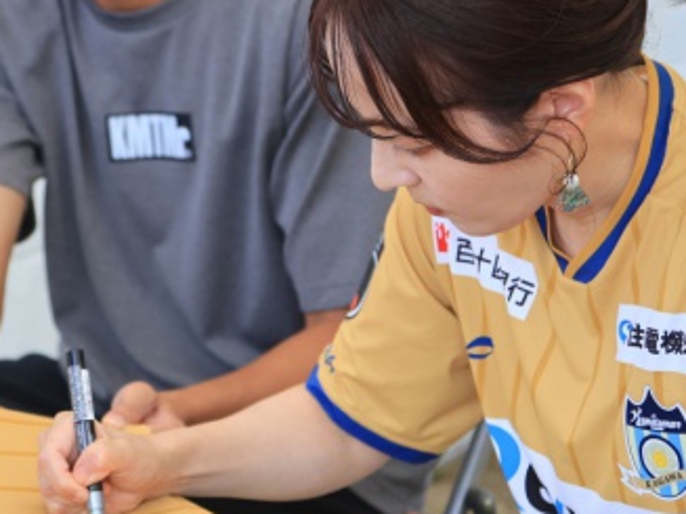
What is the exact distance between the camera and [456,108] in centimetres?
118

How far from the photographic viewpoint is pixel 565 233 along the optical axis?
1.32 metres

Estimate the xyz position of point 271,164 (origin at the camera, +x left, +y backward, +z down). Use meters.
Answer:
(0.09, -1.98, -0.11)

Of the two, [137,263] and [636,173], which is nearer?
[636,173]

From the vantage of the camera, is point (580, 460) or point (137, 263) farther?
point (137, 263)

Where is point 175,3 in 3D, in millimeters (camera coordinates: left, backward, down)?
(211, -2015, -319)

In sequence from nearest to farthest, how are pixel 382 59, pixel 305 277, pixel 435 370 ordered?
pixel 382 59 → pixel 435 370 → pixel 305 277

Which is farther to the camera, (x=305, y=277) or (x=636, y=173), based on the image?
(x=305, y=277)

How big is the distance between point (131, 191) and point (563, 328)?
886 millimetres

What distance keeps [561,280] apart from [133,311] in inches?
36.2

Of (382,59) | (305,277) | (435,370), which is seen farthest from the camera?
(305,277)

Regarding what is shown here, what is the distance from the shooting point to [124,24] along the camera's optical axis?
204cm

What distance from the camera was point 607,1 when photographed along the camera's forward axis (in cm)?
120

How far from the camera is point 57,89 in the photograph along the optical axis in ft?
6.87

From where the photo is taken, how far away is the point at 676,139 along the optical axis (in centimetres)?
128

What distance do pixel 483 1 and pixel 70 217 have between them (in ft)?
3.63

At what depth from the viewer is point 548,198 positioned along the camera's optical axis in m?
1.27

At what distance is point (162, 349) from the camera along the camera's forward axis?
2.11m

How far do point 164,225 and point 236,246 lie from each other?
0.10 meters

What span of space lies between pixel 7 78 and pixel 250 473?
2.76ft

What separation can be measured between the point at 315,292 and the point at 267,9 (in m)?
0.35

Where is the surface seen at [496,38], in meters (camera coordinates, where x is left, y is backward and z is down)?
(-0.11, -1.15, -0.15)

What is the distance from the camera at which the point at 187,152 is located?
2.02 metres
